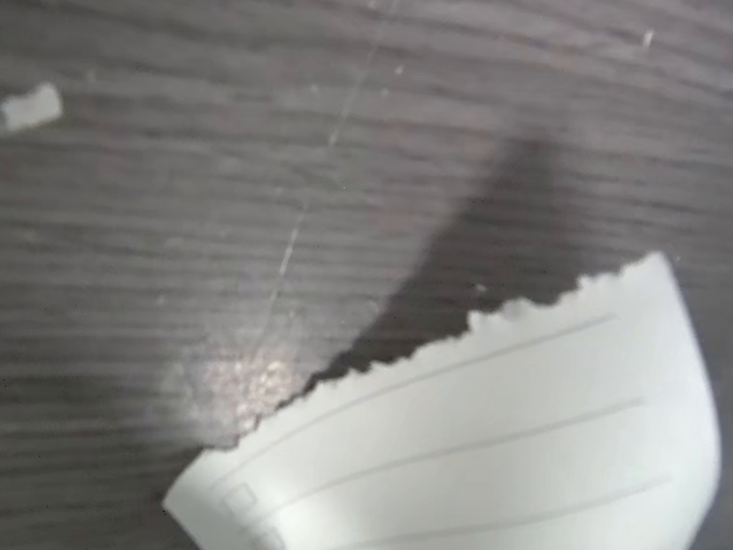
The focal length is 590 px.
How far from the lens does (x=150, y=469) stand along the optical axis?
0.071 metres

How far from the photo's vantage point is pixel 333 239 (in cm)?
7.2

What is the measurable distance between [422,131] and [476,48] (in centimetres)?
1.0

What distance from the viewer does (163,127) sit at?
5.8 centimetres

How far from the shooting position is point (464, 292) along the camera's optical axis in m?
0.085

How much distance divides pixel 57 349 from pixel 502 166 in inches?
2.27

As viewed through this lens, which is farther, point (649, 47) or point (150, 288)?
point (649, 47)

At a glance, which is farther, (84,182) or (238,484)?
(238,484)

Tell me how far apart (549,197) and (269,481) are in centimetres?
5.2

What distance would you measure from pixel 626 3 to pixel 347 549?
0.251ft

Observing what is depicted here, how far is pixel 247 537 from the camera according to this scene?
0.265 feet

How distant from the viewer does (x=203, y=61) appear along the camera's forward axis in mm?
58

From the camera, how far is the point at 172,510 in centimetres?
7.5

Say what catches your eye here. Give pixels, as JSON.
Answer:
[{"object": "curled receipt", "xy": [473, 504]}]

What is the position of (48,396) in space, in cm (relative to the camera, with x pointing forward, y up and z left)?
(6.1, -1.3, 3.6)

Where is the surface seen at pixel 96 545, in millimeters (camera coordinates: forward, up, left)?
(71, -33, 35)

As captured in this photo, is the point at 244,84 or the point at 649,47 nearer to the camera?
the point at 244,84

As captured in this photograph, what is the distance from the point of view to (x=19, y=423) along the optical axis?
60mm
